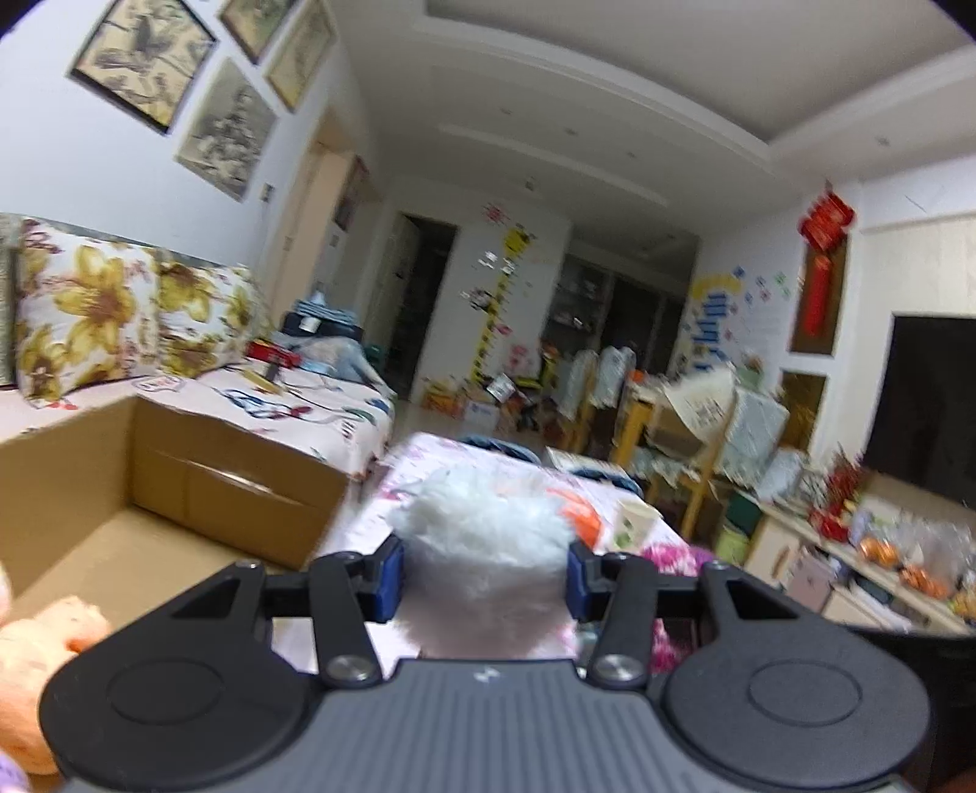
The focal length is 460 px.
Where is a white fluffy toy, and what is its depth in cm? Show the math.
Pixel: (486, 540)
Edges: (405, 561), (565, 567)
Size in the image = √((565 − 405)² + (567 − 561)²) = 160 px
Physical size ≈ 4.3 cm
Distance = focal length × physical size / size in the image = 460 × 4.3 / 160 = 12.4 cm
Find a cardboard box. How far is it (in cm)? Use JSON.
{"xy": [127, 502], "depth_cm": 24.5}
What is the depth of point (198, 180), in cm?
102.6
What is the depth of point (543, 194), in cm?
306.5
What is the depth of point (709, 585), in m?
0.082
